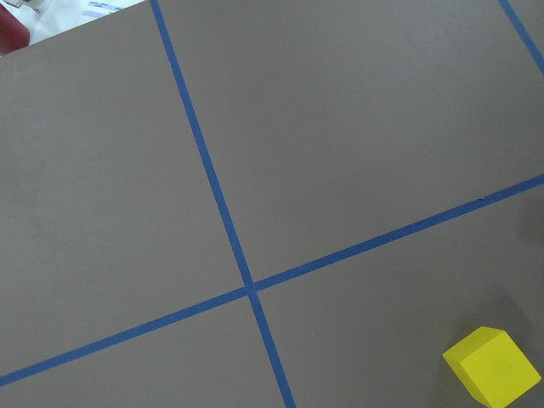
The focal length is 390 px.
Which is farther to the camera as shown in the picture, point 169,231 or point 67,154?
point 67,154

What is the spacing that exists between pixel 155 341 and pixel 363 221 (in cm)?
26.1

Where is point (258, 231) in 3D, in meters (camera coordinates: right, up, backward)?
(-0.015, -0.029, -0.442)

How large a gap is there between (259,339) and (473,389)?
0.208 m

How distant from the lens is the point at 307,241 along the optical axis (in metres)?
0.435

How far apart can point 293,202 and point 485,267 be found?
21.3cm

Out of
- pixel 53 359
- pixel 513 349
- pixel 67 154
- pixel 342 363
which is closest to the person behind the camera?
pixel 513 349

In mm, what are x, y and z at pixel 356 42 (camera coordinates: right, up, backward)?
(103, 200, -481)

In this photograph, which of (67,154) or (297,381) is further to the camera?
(67,154)

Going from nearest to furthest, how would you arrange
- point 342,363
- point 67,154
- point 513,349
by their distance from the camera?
point 513,349
point 342,363
point 67,154

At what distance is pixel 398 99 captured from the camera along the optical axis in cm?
46.0

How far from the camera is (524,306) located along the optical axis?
401 mm

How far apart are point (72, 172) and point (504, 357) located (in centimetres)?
49.7

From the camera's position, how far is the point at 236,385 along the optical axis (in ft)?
1.345

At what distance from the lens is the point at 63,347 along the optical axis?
0.435 m

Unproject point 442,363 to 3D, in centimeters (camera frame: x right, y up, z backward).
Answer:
(17.1, -15.9, -39.6)

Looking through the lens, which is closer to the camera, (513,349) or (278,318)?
(513,349)

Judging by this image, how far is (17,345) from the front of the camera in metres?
0.439

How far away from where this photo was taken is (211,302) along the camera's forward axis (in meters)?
0.430

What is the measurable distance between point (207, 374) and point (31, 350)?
0.201 metres

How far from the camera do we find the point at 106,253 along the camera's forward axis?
0.453 meters

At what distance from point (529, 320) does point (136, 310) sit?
0.412m

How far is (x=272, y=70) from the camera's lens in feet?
1.586
